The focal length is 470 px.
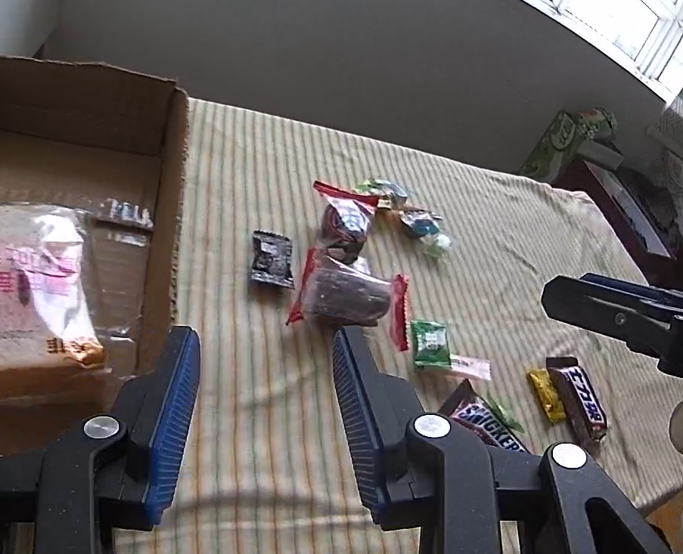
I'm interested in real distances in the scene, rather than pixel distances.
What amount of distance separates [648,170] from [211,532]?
150.8 cm

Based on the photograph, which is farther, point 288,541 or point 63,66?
point 63,66

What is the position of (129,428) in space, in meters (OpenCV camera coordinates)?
(-0.038, 0.029, 0.077)

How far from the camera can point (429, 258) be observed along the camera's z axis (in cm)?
38.3

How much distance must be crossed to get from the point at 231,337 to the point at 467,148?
93.8 centimetres

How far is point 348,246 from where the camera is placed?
31.9cm

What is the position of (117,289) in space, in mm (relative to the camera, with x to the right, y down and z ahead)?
(-123, 9, 237)

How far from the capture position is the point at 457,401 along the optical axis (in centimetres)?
27.8

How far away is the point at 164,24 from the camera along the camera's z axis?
0.68 m

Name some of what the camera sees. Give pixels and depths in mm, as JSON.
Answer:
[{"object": "small black packet", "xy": [271, 258], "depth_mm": 297}]

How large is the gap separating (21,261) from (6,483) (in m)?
0.15

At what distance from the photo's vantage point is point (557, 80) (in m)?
0.94

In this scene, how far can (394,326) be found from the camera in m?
0.29

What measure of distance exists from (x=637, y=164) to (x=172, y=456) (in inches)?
58.75

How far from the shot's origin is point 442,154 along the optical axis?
1.05 meters

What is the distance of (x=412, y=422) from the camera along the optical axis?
84mm

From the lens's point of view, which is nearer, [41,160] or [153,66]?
[41,160]

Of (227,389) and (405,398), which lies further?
(227,389)
